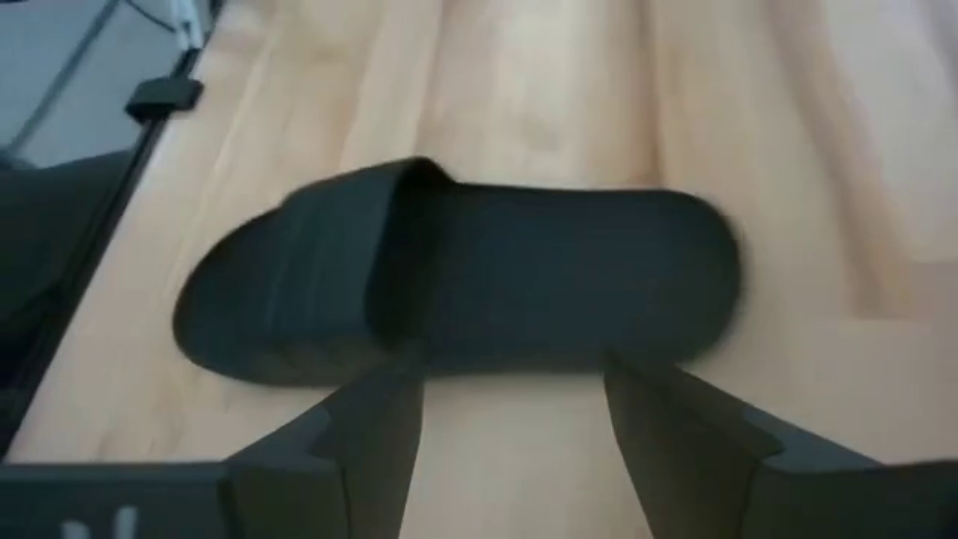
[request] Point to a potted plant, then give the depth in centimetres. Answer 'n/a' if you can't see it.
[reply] n/a
